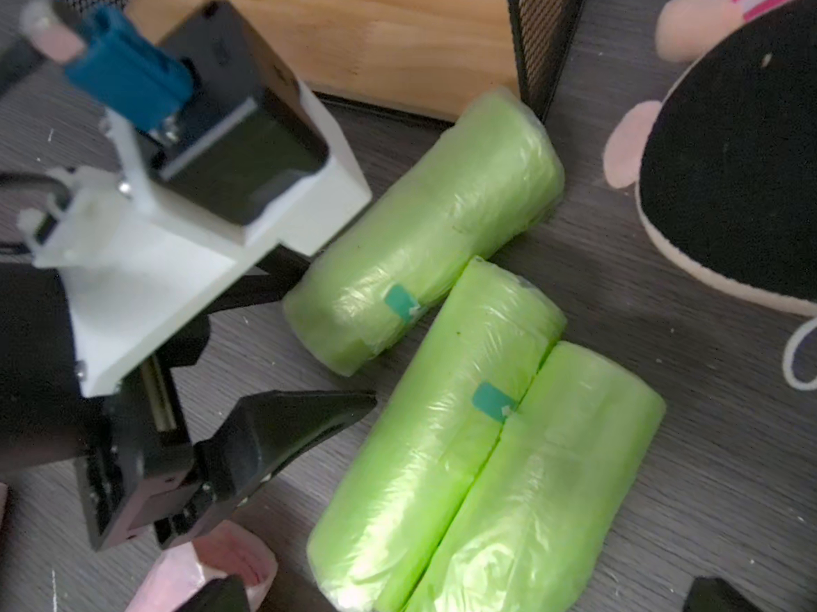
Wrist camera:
I need the width of the lime green roll @ <496, 328>. A rough figure will do. Reply in plain English.
The lime green roll @ <496, 328>: about 45 mm.

I'd like the distance from the camera to the lime green roll @ <496, 328>. A rough figure will do. Reply in plain English.
About 183 mm from the camera.

